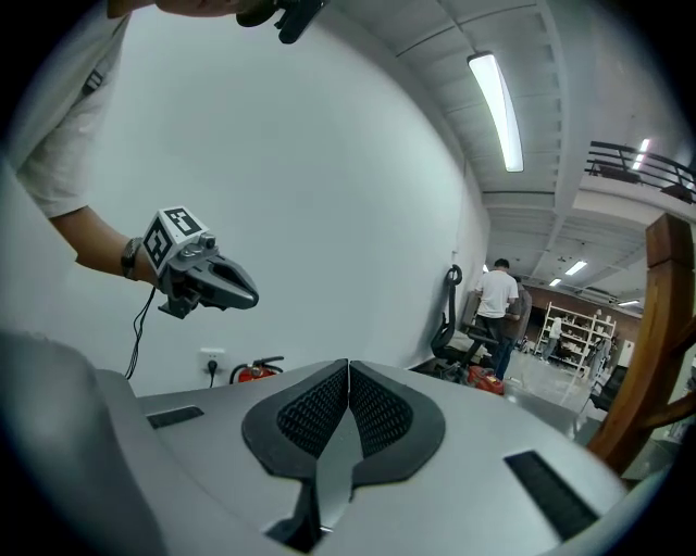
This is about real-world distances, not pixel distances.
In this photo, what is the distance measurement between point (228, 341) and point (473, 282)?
10.324ft

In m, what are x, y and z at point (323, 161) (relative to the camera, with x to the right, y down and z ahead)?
(-0.104, -0.483, 0.586)

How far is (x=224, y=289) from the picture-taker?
0.190m

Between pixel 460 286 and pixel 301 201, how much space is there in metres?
2.130

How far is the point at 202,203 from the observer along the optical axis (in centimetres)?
38.5

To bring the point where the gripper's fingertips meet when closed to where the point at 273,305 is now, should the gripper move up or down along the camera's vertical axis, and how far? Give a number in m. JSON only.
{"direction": "down", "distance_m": 0.051}

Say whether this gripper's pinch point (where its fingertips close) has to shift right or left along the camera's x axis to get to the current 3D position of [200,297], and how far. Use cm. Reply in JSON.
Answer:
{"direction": "left", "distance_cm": 19.6}

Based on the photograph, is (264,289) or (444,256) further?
(444,256)

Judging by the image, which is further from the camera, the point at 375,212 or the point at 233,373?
the point at 375,212

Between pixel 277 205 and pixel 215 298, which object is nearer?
pixel 215 298

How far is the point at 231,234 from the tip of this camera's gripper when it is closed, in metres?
0.557

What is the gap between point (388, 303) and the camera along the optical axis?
1.020 meters

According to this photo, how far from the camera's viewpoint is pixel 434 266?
1.309m

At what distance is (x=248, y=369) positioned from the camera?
1.616 ft

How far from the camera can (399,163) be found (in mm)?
837

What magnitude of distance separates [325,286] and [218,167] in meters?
0.605

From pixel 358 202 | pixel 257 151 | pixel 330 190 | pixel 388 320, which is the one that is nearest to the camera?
pixel 257 151

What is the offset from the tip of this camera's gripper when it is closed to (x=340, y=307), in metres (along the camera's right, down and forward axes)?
(-0.032, 0.090, 0.692)

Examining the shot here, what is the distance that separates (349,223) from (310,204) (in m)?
0.201

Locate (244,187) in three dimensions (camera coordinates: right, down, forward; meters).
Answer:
(-0.346, -0.304, 0.449)

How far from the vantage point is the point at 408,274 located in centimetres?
108.7

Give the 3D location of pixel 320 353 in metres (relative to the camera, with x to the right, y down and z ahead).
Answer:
(-0.144, 0.377, 0.779)

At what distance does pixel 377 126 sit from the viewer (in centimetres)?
69.5

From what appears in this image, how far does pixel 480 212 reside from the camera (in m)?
2.037

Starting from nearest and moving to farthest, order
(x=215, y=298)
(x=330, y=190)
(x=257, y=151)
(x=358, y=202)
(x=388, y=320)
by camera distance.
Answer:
(x=215, y=298), (x=257, y=151), (x=330, y=190), (x=358, y=202), (x=388, y=320)

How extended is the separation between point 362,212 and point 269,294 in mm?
556

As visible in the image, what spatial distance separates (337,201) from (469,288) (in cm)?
251.8
